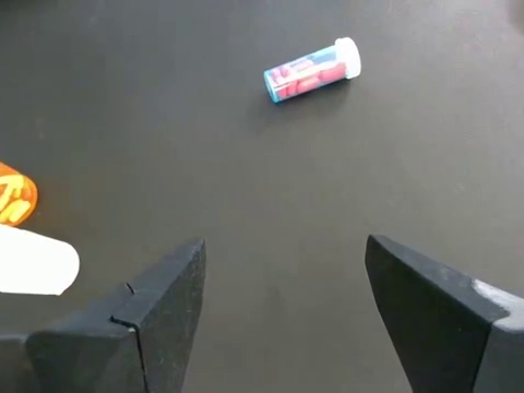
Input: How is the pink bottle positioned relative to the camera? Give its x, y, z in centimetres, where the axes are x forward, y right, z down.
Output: (24.0, 3.5, -8.6)
